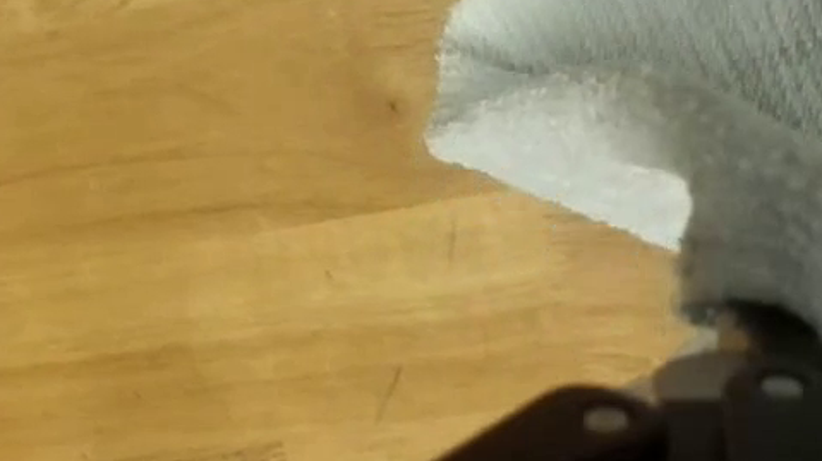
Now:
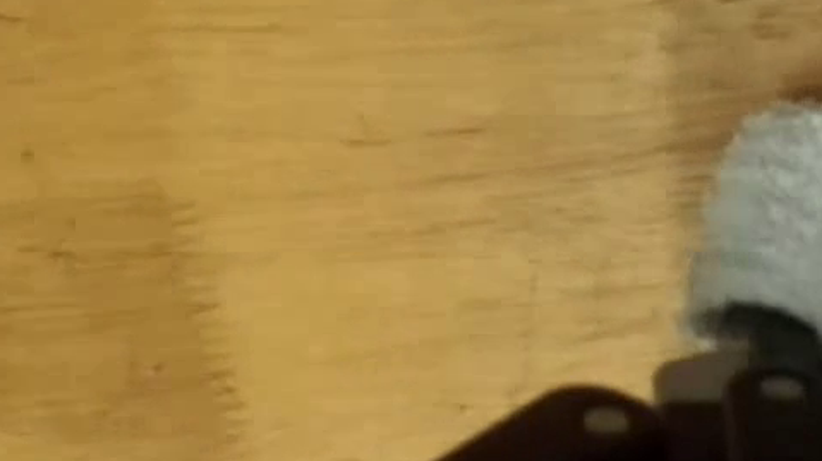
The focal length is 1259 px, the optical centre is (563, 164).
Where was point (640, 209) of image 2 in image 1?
out of view
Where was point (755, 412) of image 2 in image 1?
on the gripper
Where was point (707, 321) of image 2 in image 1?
on the gripper
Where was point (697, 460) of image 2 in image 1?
on the gripper
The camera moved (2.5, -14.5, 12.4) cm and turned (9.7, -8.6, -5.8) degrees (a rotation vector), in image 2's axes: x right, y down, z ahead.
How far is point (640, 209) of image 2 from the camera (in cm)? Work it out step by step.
Match in image 1: out of view, so can't triangulate
Estimated depth: about 19.9 cm
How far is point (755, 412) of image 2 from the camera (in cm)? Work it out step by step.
Match in image 1: it moves with the camera, so can't triangulate
Estimated depth: about 12.3 cm
